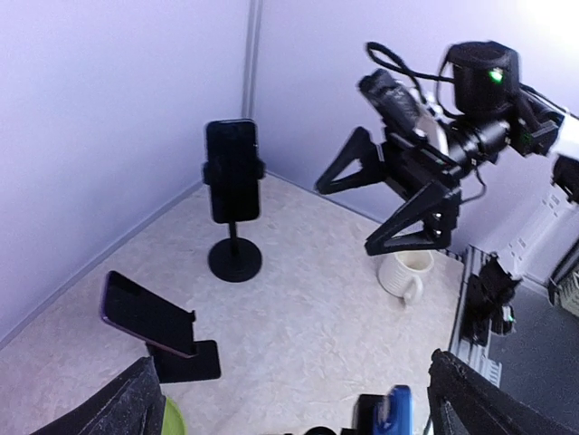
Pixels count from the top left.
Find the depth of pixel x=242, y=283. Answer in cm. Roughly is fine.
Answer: about 62 centimetres
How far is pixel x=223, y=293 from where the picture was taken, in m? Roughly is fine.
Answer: about 0.60 metres
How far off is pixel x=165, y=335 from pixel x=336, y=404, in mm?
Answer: about 293 millimetres
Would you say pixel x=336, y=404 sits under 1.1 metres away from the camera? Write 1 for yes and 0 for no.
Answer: 1
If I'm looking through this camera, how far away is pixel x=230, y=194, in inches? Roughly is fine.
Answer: about 18 inches
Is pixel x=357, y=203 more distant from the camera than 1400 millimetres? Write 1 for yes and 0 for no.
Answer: 0
